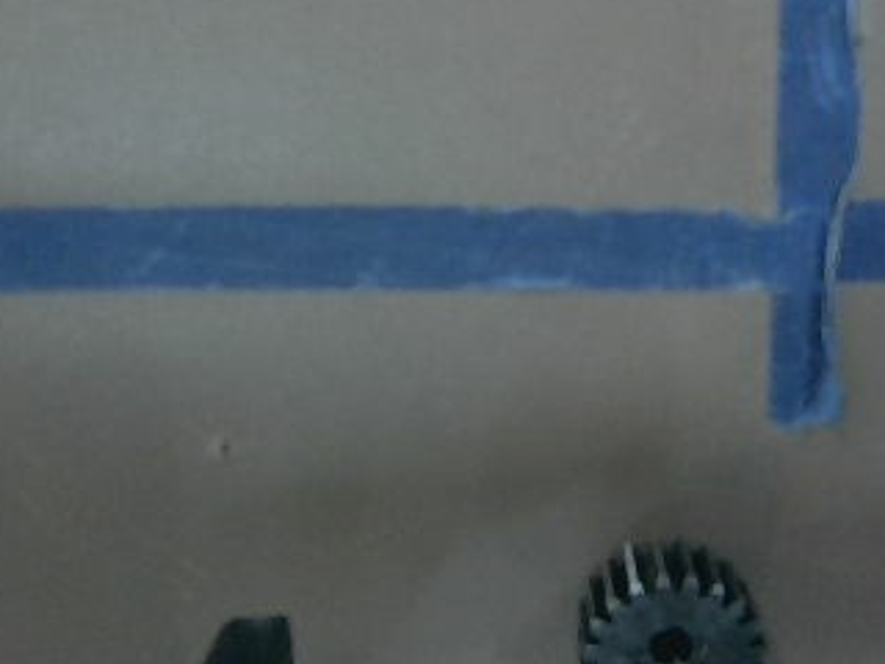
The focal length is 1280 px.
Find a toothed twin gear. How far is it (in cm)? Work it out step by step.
Location: (670, 621)
Edges: (582, 643), (764, 643)
Apparent size = 764 - 582 = 182 px
Real size ≈ 2.2 cm
Distance from the camera = focal length * real size / apparent size = 1280 * 2.2 / 182 = 15.5 cm
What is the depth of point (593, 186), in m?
0.152
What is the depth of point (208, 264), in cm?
15.2
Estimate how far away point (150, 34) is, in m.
0.148
